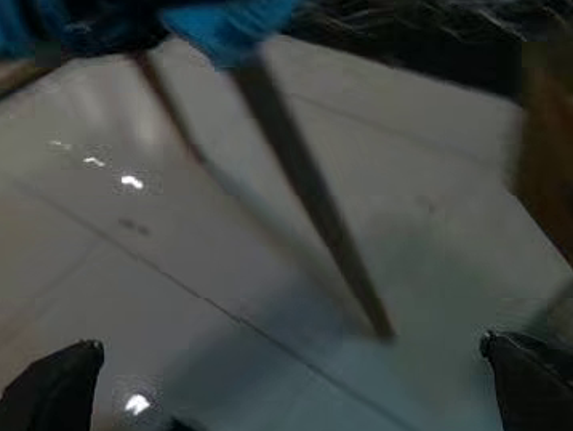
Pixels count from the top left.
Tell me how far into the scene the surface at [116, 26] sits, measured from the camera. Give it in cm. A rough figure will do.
about 29 cm
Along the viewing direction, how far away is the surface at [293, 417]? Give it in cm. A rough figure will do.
about 87 cm
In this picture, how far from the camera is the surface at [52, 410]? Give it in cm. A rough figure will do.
about 8 cm
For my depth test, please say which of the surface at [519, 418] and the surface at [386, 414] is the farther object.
the surface at [386, 414]
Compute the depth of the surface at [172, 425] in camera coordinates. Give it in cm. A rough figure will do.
about 87 cm
